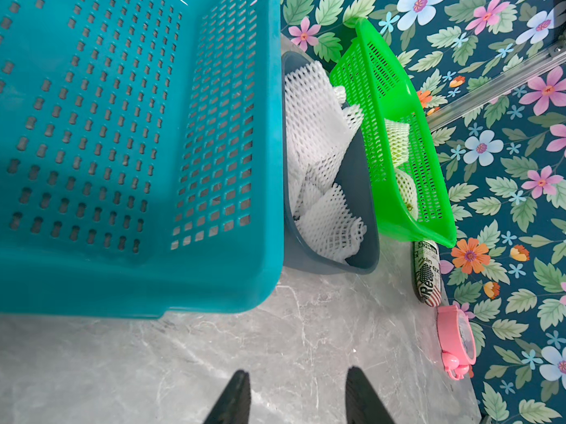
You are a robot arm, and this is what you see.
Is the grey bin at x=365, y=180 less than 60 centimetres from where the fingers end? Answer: yes
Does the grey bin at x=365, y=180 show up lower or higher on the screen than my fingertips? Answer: higher
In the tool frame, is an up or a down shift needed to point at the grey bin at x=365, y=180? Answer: down
